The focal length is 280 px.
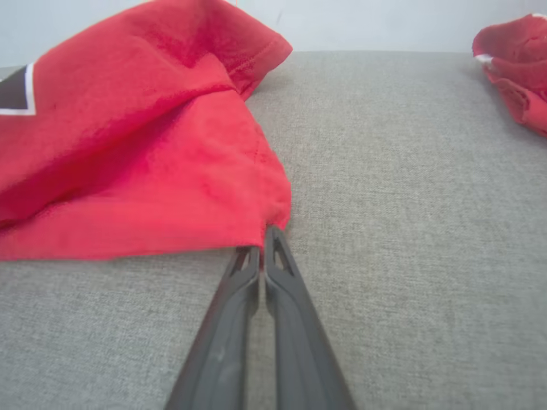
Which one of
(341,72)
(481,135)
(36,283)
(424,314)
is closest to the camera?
(424,314)

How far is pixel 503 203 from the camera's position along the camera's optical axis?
0.454 feet

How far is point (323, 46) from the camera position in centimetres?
45.1

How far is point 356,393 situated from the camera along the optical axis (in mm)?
95

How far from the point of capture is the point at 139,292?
0.122m

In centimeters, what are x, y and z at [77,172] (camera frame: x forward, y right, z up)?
(13.5, -9.6, 1.6)

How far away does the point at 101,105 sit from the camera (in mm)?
127

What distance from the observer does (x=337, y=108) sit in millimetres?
202

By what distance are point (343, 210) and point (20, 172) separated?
15.0cm

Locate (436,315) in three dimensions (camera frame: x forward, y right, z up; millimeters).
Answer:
(107, 63, -43)

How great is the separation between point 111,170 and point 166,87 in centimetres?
5.2

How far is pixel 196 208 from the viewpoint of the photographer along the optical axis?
4.85 inches

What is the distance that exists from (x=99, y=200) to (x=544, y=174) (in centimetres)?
23.7

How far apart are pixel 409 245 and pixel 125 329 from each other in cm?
12.7

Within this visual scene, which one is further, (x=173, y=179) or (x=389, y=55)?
(x=389, y=55)

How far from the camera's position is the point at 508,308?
4.20 inches

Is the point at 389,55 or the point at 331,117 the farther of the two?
the point at 389,55

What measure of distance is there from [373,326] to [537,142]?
16.2 cm

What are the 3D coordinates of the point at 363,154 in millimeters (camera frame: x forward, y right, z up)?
(167, 54, 30)

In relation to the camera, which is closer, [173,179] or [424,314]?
[424,314]

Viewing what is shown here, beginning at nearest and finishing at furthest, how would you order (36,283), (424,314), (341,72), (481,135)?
(424,314), (36,283), (481,135), (341,72)

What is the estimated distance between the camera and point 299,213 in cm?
14.2

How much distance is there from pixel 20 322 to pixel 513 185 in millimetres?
249
